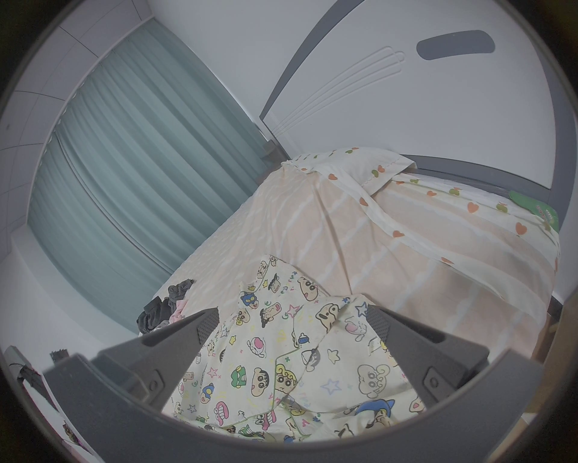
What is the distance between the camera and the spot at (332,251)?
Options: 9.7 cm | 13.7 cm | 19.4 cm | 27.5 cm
27.5 cm
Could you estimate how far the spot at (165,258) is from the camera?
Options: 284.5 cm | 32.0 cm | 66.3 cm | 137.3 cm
137.3 cm
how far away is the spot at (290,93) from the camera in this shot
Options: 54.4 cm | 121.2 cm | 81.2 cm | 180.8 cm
54.4 cm
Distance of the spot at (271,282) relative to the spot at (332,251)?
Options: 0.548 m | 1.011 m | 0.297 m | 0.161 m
0.161 m
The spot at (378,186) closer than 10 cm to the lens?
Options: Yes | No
No
